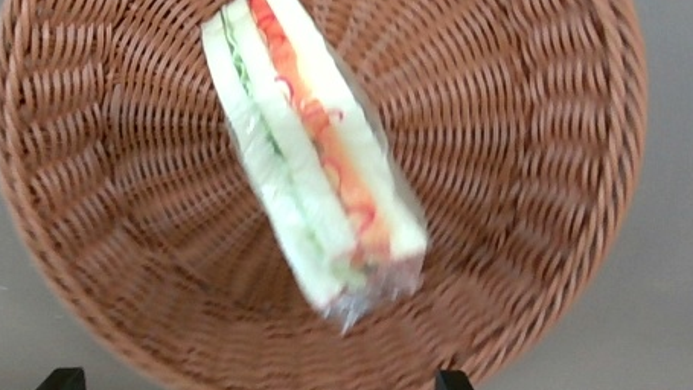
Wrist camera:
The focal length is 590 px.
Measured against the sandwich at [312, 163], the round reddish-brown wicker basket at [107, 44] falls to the left in the image.
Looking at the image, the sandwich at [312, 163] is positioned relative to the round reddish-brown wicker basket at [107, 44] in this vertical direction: down.
